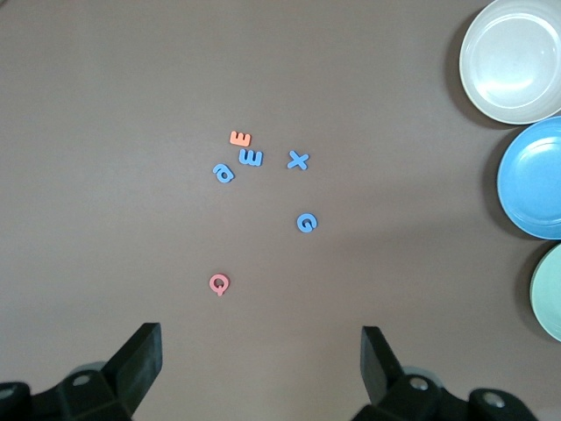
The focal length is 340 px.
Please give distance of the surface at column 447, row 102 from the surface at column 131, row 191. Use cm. 54.9
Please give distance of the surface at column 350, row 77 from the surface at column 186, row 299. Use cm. 47.1
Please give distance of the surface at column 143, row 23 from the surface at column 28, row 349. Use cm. 61.4
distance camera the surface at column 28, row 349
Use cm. 62.0
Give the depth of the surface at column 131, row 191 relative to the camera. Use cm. 58.2
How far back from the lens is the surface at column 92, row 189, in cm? 58.3
